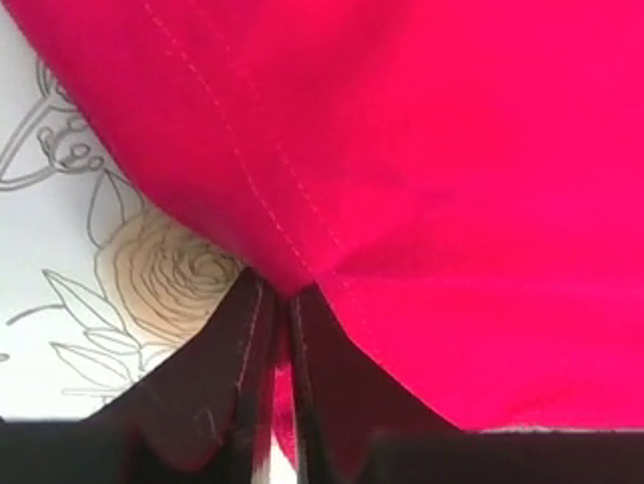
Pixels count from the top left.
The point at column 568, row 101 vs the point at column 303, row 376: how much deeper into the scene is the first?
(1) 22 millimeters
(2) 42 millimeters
2

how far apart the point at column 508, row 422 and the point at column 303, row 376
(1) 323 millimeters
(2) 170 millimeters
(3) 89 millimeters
3

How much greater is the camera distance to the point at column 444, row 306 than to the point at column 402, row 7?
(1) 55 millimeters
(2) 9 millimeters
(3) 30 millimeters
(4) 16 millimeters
3

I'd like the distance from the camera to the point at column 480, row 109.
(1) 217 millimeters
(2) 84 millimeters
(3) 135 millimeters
3

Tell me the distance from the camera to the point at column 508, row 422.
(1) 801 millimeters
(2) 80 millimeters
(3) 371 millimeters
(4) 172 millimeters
4

